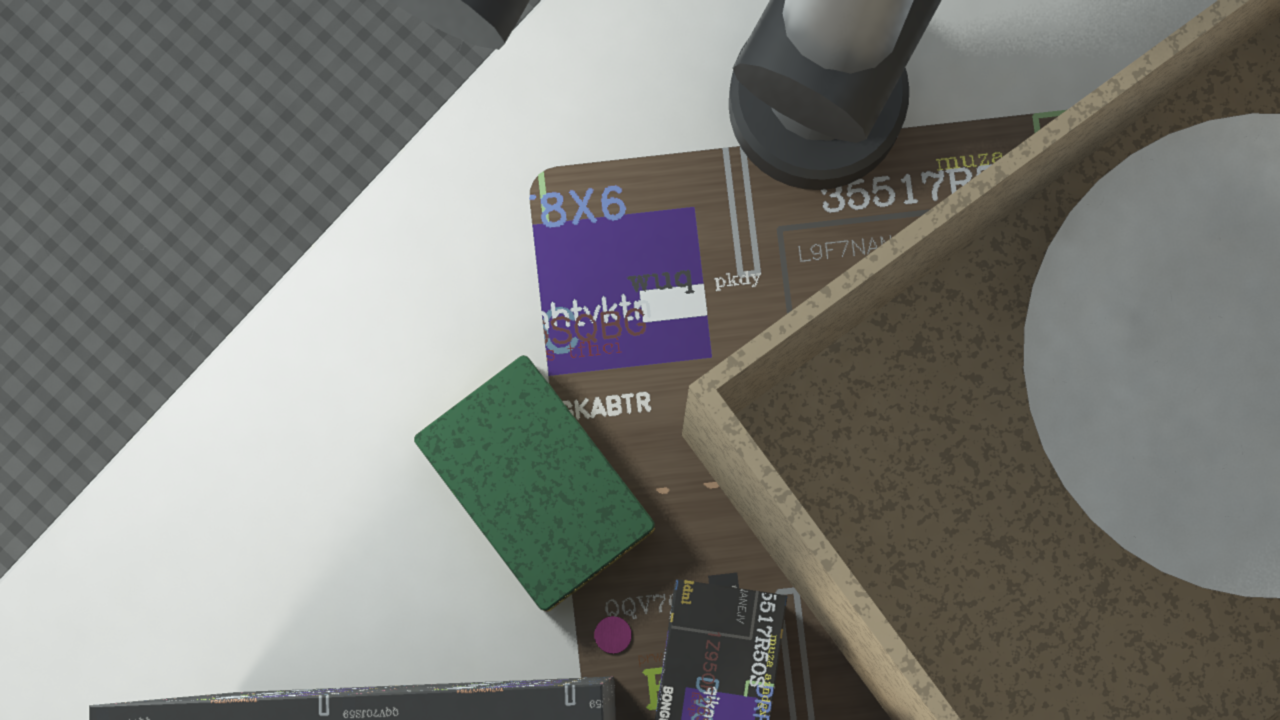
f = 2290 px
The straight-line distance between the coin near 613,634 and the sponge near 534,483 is 8.9 centimetres.
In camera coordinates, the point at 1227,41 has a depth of 112.0 centimetres.
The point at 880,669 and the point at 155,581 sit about 38.6 centimetres from each other.
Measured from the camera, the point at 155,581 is 117.6 centimetres away.
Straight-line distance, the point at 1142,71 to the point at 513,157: 35.9 centimetres.
